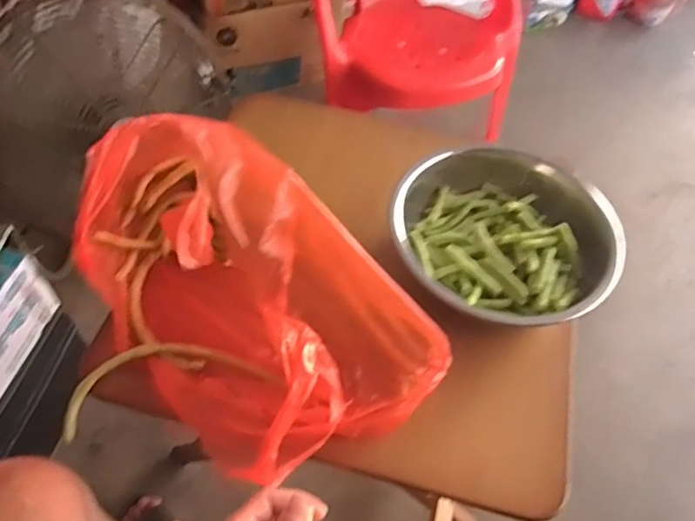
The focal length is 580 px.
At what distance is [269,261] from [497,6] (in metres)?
1.09

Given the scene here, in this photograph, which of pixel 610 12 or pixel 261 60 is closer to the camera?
pixel 261 60

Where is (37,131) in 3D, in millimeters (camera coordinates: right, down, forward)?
(-534, -221, 1003)

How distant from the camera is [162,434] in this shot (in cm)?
96.9

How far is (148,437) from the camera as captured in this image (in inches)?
38.22

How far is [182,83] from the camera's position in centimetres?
136.3

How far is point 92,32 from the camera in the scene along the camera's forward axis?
101.4 cm

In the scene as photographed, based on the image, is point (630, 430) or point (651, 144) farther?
point (651, 144)

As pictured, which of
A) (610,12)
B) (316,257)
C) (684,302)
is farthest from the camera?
(610,12)

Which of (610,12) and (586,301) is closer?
(586,301)

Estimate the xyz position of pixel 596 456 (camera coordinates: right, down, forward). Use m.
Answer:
(0.439, 0.345, 1.028)

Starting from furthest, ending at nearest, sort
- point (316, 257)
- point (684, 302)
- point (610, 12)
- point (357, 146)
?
point (610, 12)
point (684, 302)
point (357, 146)
point (316, 257)

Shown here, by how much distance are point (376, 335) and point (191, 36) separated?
1.03m

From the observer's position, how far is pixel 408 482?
545 millimetres

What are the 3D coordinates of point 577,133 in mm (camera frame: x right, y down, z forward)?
(631, -347, 1596)

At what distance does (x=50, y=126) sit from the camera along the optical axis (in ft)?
3.32

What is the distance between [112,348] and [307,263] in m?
0.21

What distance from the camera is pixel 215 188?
47.2 centimetres

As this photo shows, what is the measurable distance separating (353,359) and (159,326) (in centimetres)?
21.7

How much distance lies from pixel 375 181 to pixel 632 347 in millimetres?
737

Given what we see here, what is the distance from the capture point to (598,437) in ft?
3.43

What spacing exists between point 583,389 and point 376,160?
2.078ft

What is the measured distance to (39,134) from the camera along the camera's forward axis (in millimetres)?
1004
